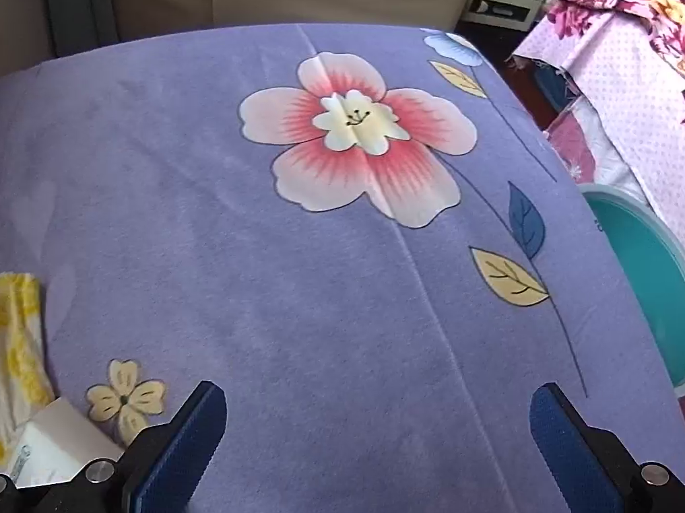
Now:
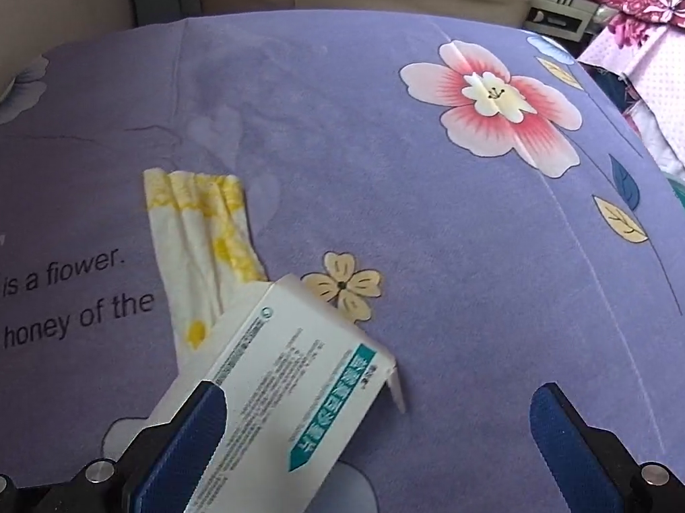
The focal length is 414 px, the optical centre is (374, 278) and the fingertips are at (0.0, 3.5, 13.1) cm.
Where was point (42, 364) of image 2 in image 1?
out of view
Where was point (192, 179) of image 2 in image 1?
out of view
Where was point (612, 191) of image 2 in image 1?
[503, 235]
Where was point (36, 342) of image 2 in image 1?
out of view
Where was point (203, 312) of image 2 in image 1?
out of view
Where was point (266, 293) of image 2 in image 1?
[24, 430]
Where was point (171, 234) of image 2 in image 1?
out of view
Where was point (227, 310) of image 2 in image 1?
[19, 428]
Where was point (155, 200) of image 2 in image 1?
out of view
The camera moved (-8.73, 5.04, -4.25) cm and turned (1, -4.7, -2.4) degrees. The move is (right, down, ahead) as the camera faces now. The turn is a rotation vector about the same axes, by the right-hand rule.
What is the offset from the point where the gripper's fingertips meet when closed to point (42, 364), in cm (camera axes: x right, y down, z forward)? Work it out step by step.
Match in image 1: out of view, so can't triangulate
Depth by eye ≈ 15.9 cm
Right of the camera ≈ -17.2 cm
Down from the camera ≈ 4.5 cm
From the fingertips = (right, down, depth) − fingertips = (-17.2, 4.5, 15.9) − (0.0, 3.5, 13.1) = (-17.2, 1.0, 2.8) cm
Between the fingers? no
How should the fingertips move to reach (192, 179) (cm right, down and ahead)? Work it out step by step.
Match in image 1: out of view, so can't triangulate
Depth by eye ≈ 19.2 cm
Right of the camera ≈ -9.3 cm
Down from the camera ≈ -5.0 cm
From the fingertips = (right, down, depth) − fingertips = (-9.3, -5.0, 19.2) − (0.0, 3.5, 13.1) = (-9.3, -8.5, 6.1) cm
Between the fingers? no
